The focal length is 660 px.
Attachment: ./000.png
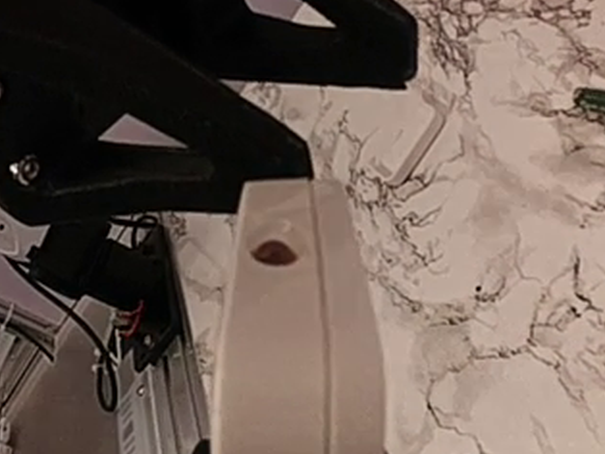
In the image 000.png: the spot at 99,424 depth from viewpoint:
630 millimeters
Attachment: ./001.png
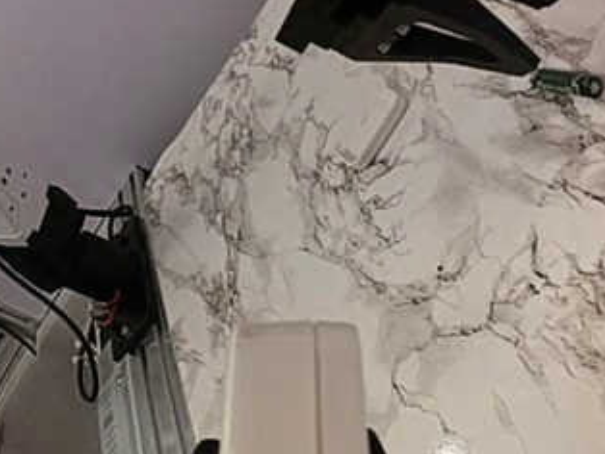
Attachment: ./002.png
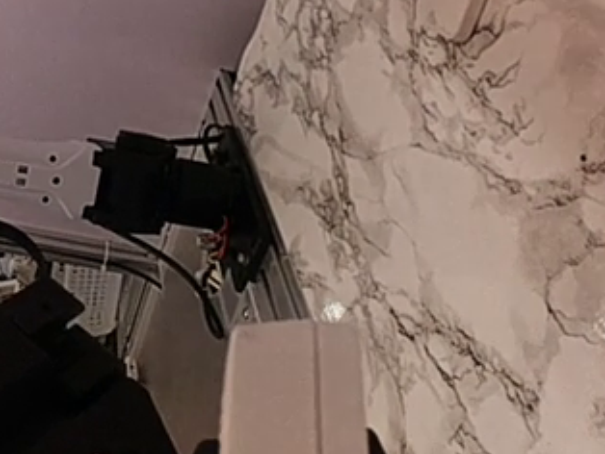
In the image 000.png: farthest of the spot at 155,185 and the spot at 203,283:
the spot at 203,283
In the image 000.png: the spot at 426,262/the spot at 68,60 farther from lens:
the spot at 426,262
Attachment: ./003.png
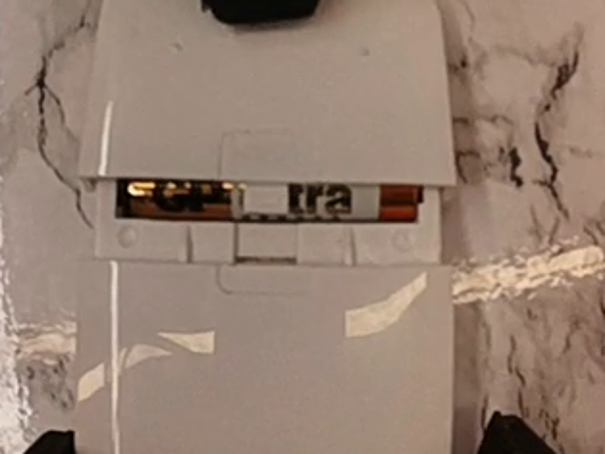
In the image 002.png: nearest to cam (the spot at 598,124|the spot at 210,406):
the spot at 598,124
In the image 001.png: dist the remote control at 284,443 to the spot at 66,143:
790 millimeters
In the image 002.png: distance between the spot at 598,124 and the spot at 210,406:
473 millimeters
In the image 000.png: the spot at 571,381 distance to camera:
256 millimeters
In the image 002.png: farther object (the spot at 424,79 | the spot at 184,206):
the spot at 184,206
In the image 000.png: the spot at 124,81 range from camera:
99 millimeters
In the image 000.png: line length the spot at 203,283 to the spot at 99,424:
194 millimeters
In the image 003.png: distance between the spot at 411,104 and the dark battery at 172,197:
38 millimeters
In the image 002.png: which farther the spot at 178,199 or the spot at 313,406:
the spot at 178,199
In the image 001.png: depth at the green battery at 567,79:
296 millimeters
